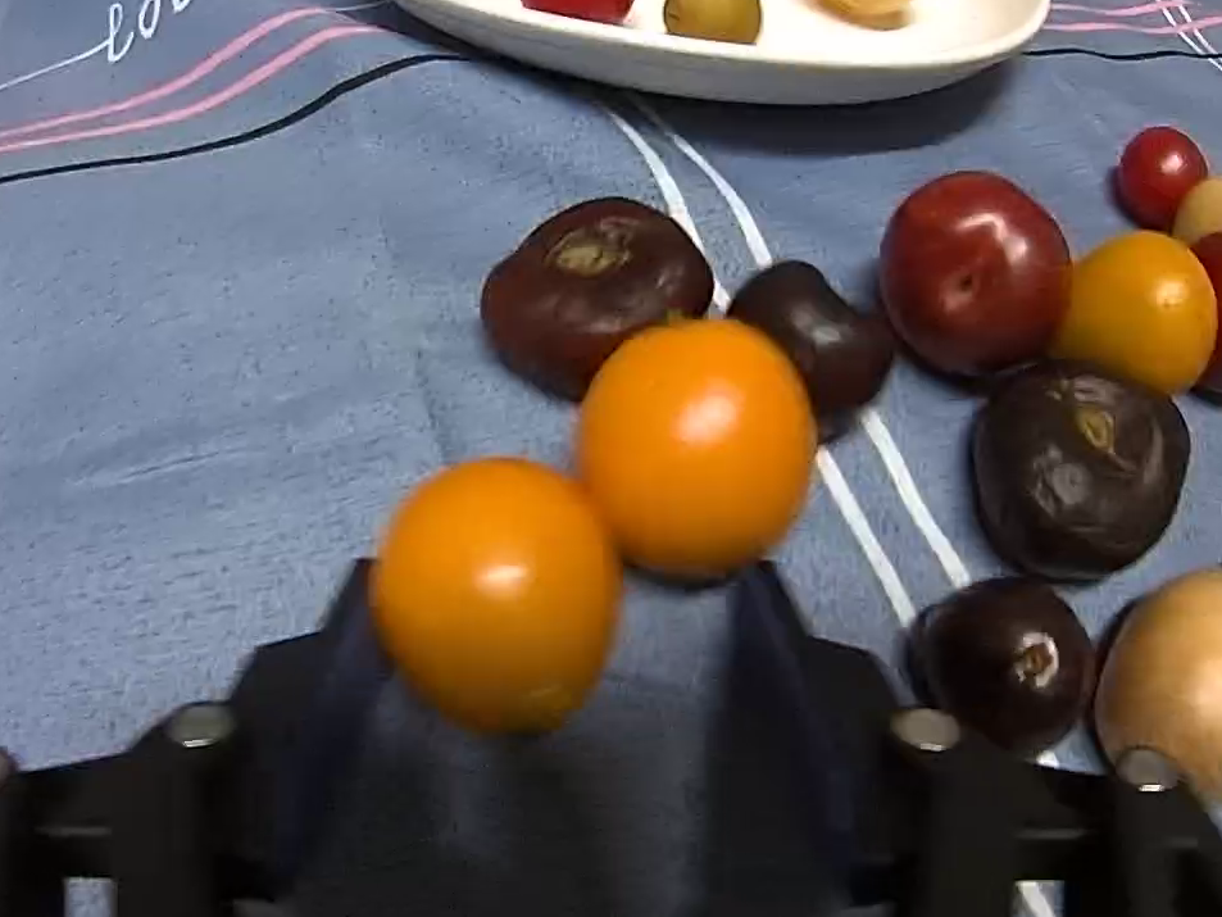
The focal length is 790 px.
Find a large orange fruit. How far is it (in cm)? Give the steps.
Position in the image: (693, 425)
Edge pixels: (642, 332), (755, 558)
Span in the image = sqrt((755 - 642)**2 + (558 - 332)**2) = 253 px
True span ~ 3.8 cm
Distance from the camera = focal length * true span / span in the image = 790 * 3.8 / 253 = 11.9 cm
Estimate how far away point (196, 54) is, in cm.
20.5
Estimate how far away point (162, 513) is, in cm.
12.8
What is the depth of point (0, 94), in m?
0.206
